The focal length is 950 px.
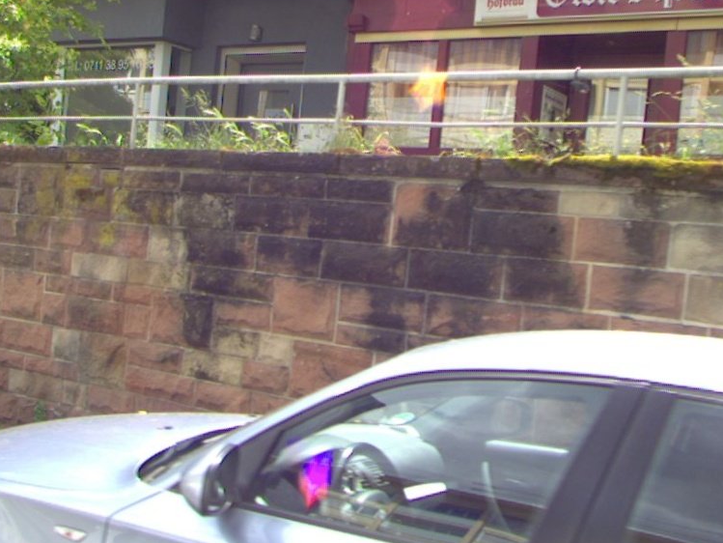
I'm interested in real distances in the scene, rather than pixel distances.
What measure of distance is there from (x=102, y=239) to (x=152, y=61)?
6355 millimetres

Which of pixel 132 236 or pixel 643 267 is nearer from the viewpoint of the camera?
pixel 643 267

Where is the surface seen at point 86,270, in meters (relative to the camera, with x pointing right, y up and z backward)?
(-1.73, 0.01, -5.95)

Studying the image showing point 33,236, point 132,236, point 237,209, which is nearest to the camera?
point 237,209

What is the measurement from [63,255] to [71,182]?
450 mm

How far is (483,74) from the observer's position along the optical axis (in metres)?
4.78

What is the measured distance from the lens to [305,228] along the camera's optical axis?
5.11 metres

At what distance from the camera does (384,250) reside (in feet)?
15.9

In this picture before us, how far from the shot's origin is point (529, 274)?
4438 mm

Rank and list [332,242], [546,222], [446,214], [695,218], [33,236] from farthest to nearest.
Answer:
[33,236]
[332,242]
[446,214]
[546,222]
[695,218]

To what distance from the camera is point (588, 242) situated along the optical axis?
4.31 meters

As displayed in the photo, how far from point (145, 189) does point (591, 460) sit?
3436 mm

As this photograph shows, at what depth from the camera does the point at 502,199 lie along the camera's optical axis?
451 cm

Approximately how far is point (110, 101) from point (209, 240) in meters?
7.37

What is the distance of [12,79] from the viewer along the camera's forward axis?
794 cm

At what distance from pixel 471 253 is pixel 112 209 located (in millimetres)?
2451

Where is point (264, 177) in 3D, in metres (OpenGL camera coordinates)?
(-0.53, 0.50, -5.24)

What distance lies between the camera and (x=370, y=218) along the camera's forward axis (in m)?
4.87

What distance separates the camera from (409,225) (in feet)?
15.6

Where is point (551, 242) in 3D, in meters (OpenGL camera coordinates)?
(0.86, 0.13, -4.36)

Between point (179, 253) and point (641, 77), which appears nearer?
point (641, 77)

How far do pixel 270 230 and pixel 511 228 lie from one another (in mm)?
1392

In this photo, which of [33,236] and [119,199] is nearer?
[119,199]
